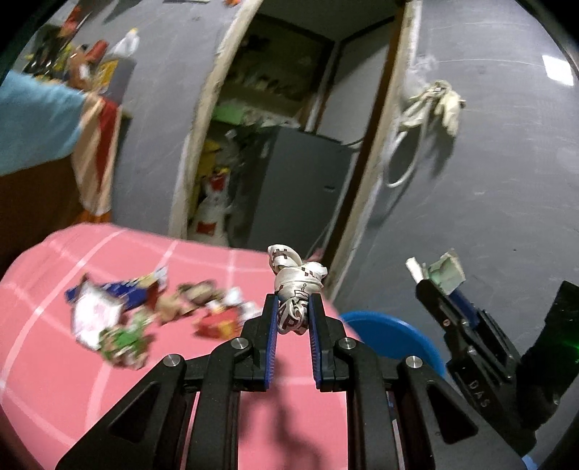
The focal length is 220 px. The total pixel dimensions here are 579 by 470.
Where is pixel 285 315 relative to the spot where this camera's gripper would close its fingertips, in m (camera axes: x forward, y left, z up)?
(-0.025, 0.002, -0.001)

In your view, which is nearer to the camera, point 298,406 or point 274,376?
point 298,406

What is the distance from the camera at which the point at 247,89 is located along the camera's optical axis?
1.576 m

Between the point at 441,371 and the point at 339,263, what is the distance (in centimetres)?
73.5

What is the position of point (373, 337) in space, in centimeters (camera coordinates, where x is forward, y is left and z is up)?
(48.5, -20.3, -23.2)

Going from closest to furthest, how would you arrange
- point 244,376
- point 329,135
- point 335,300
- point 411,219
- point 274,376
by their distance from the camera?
point 244,376, point 274,376, point 411,219, point 335,300, point 329,135

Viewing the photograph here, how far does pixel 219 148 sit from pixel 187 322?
1.599 metres

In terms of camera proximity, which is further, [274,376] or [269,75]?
[269,75]

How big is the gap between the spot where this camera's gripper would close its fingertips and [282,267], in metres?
0.022

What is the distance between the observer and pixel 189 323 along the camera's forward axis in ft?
0.688

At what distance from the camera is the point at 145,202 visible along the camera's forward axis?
607 millimetres

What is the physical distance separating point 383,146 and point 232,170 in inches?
45.64

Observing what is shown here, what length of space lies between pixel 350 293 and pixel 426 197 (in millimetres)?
603

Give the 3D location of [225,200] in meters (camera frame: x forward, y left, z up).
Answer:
(1.612, 0.491, 0.323)

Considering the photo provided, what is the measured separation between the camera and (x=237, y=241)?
1.378 meters

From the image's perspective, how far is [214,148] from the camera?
1.437 m

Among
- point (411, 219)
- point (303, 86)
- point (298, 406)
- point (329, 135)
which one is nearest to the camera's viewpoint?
point (298, 406)

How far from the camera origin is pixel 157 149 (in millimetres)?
555

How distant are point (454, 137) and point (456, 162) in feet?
0.365

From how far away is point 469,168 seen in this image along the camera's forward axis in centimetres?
56.6

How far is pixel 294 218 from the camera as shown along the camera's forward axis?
4.093ft

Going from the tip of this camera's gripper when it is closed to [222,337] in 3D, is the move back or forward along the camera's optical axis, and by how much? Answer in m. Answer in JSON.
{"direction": "forward", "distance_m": 0.071}

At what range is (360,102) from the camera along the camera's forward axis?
1221 millimetres

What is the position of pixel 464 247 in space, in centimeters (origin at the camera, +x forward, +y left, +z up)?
(58.0, -58.6, -1.5)

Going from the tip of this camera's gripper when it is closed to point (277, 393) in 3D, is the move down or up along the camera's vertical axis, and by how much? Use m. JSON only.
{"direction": "down", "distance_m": 0.096}

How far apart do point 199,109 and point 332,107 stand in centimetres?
137.5

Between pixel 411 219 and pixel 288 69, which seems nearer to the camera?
pixel 411 219
